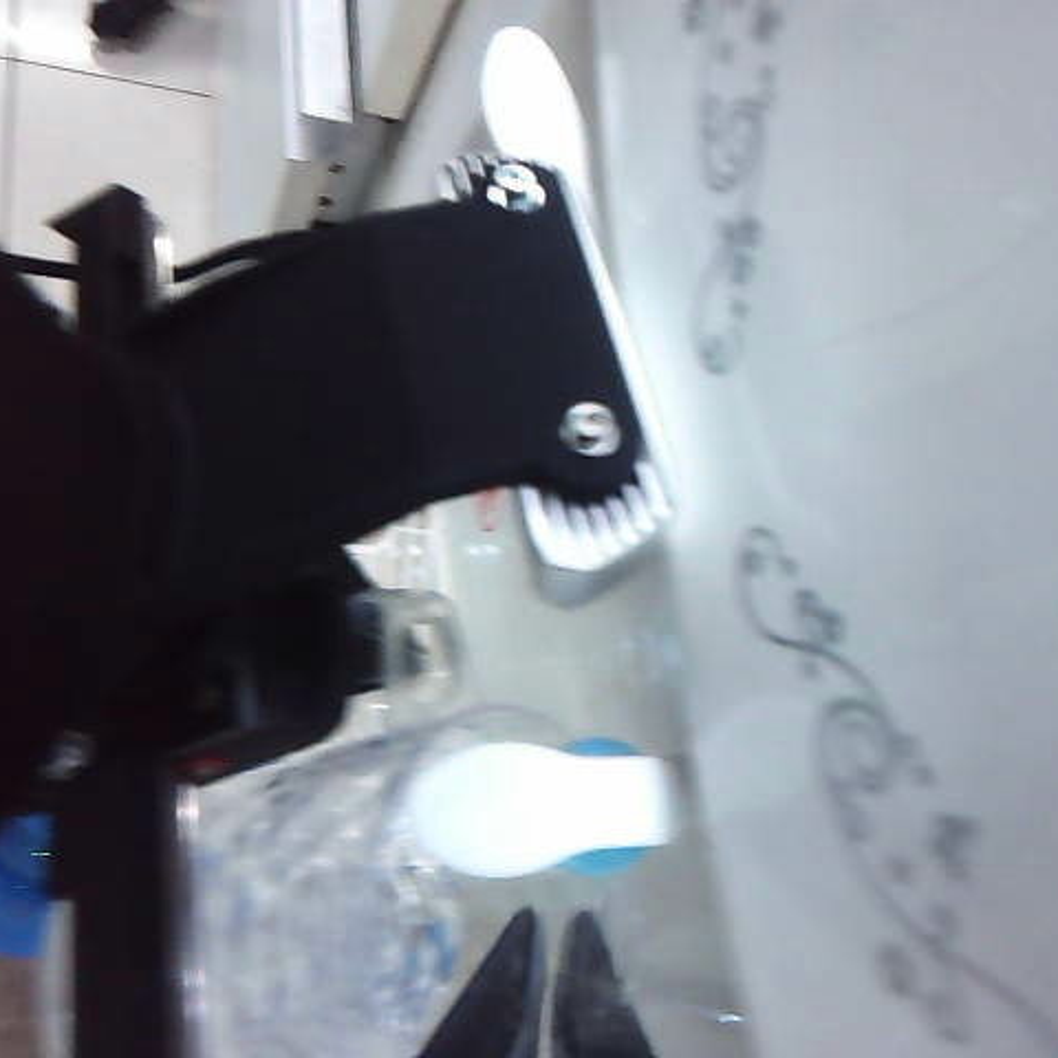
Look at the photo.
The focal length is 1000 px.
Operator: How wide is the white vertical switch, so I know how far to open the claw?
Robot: 2.0 cm.
